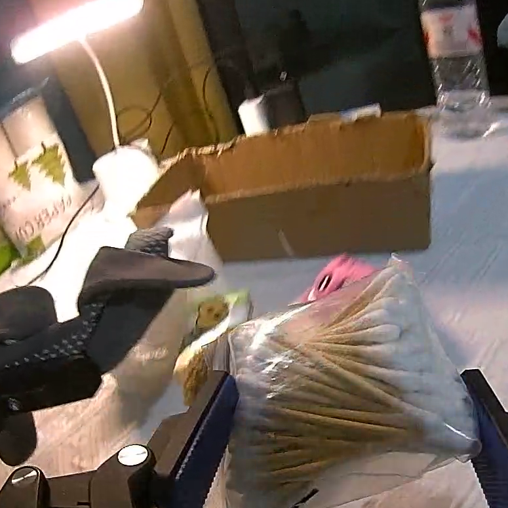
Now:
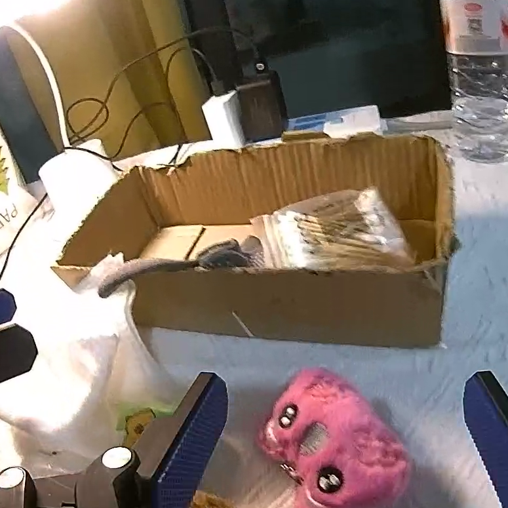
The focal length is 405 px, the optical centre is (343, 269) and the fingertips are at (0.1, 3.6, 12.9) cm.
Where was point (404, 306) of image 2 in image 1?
[402, 205]
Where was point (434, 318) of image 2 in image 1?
[424, 219]
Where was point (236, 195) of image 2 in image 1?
[272, 167]
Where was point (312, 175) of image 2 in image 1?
[332, 148]
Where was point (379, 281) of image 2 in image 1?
[383, 186]
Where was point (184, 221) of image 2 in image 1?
[229, 189]
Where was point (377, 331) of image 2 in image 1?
[384, 233]
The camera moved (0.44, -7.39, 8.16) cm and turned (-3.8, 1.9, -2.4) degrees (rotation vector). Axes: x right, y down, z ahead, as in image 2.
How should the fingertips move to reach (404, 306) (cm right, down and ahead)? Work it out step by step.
Same point in image 1: (402, 205)
Lens distortion: small
Without the rotation = (402, 205) rotated by (3.8, -1.9, 2.4) degrees = (392, 180)
Disparity in y = 180 − 306 = -126 px
Pixels from centre = 180 − 269 = -89 px
Depth = (focal length × move down − pixels from centre × move ahead) / disparity = (405 × (-7.39) − (-89) × 8.16) / (-126) = (-2992.95 − (-726.24)) / (-126) = -2266.71 / (-126) = 18.0 cm
Right of the camera = (x − centre x) × depth / focal length = (404 − 343) × 18.0 / 405 = 2.7 cm
Down from the camera = (y − centre y) × depth / focal length = (306 − 269) × 18.0 / 405 = 1.6 cm
Offset = (right, down, depth) − fingertips = (2.7, 1.6, 18.0) − (0.1, 3.6, 12.9) = (2.6, -2.0, 5.1) cm
Between the fingers? no
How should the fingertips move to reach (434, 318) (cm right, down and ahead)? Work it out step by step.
Same point in image 1: (424, 219)
Lens distortion: small
Without the rotation = (424, 219) rotated by (3.8, -1.9, 2.4) degrees = (413, 195)
Disparity in y = 195 − 318 = -123 px
Pixels from centre = 195 − 269 = -74 px
Depth = (focal length × move down − pixels from centre × move ahead) / disparity = (405 × (-7.39) − (-74) × 8.16) / (-123) = (-2992.95 − (-603.84)) / (-123) = -2389.11 / (-123) = 19.4 cm
Right of the camera ≈ 4.5 cm
Down from the camera ≈ 2.4 cm
Offset = (right, down, depth) − fingertips = (4.5, 2.4, 19.4) − (0.1, 3.6, 12.9) = (4.4, -1.2, 6.5) cm
Between the fingers? no
